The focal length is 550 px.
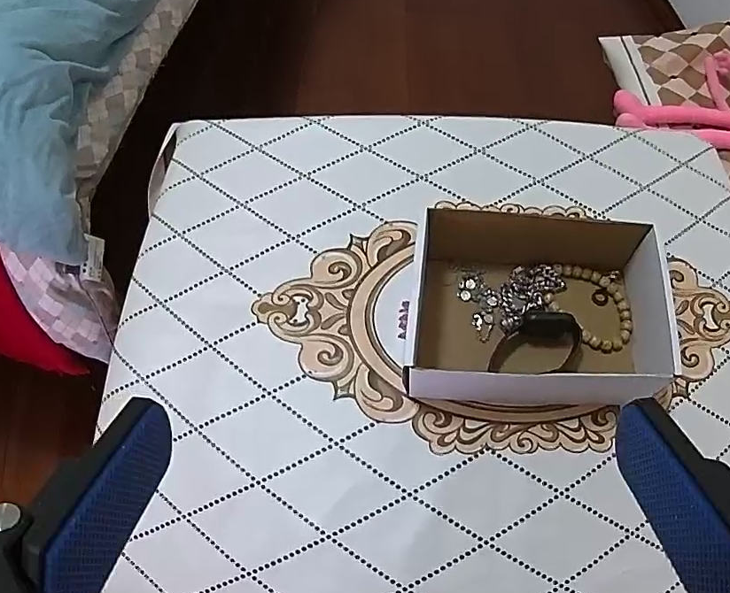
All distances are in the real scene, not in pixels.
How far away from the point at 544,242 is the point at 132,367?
0.341 m

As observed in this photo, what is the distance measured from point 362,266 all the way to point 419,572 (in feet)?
0.790

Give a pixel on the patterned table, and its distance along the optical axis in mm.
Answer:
(387, 528), 350 mm

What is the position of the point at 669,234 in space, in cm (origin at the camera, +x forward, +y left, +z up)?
(43.4, -27.4, 5.1)

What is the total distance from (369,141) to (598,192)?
22.1cm

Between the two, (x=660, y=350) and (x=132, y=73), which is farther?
(x=132, y=73)

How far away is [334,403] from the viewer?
1.292ft

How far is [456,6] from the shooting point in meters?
1.304

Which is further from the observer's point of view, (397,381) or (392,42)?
(392,42)

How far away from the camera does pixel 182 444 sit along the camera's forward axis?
385mm

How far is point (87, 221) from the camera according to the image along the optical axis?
0.562 m

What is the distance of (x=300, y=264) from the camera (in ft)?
1.472

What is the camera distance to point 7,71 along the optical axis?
40.7 cm

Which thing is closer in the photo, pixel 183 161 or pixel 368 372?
pixel 368 372

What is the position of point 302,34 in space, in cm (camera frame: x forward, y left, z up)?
(128.0, 16.7, 67.2)

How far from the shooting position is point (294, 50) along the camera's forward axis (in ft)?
4.089

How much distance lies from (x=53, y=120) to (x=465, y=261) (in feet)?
1.339

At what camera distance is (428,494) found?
0.359 metres
